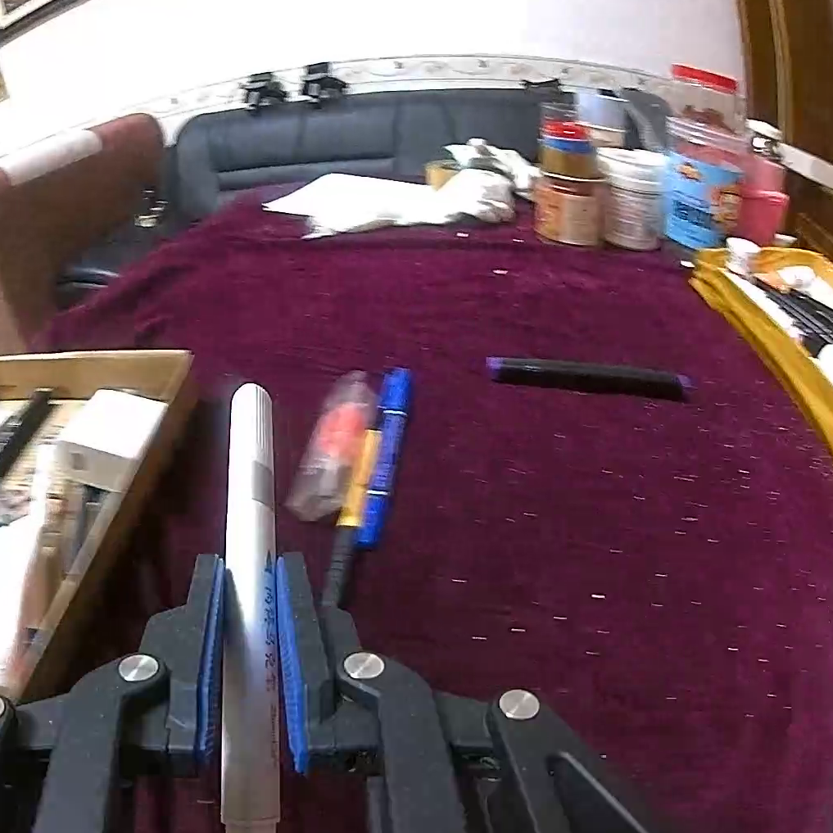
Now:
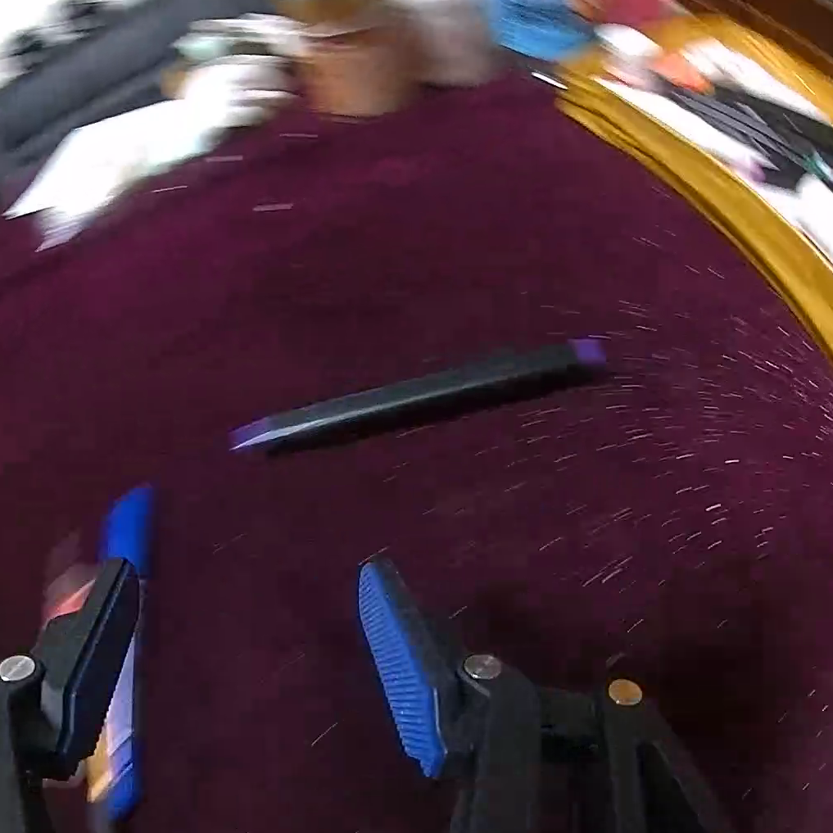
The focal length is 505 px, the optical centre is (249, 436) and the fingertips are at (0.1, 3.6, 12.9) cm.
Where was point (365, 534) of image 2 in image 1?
[551, 427]
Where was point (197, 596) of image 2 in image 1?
[442, 429]
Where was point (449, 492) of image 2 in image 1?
[600, 422]
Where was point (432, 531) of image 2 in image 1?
[588, 435]
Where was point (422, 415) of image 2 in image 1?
[591, 386]
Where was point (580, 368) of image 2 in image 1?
[681, 389]
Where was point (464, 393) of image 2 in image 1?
[618, 380]
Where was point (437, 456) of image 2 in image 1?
[595, 406]
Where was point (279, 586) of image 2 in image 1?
[499, 436]
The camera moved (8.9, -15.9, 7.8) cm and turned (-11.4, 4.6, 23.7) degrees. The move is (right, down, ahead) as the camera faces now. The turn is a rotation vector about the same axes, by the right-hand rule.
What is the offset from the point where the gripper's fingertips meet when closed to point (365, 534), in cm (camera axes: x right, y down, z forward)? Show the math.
Match in image 1: (551, 427)
Lens distortion: too large to triangulate
Depth ≈ 18.0 cm
Right of the camera ≈ 4.3 cm
Down from the camera ≈ 3.6 cm
Offset = (right, down, depth) − fingertips = (4.3, 3.6, 18.0) − (0.1, 3.6, 12.9) = (4.2, 0.0, 5.1) cm
Would the fingertips close on that exact spot? no
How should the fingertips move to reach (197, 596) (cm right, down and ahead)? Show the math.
Match in image 1: (442, 429)
Lens distortion: small
Without the rotation = (442, 429) rotated by (11.4, -4.6, -23.7) degrees = (364, 261)
Parallax in y = 261 − 596 = -335 px
Pixels from centre = 261 − 436 = -175 px
Depth = (focal length × move down − pixels from centre × move ahead) / parallax = (505 × (-15.9) − (-175) × 7.8) / (-335) = (-8029.5 − (-1365)) / (-335) = -6664.5 / (-335) = 19.9 cm
Right of the camera ≈ -2.1 cm
Down from the camera ≈ 6.6 cm
Offset = (right, down, depth) − fingertips = (-2.1, 6.6, 19.9) − (0.1, 3.6, 12.9) = (-2.2, 3.0, 7.0) cm
Would the fingertips close on that exact spot? no
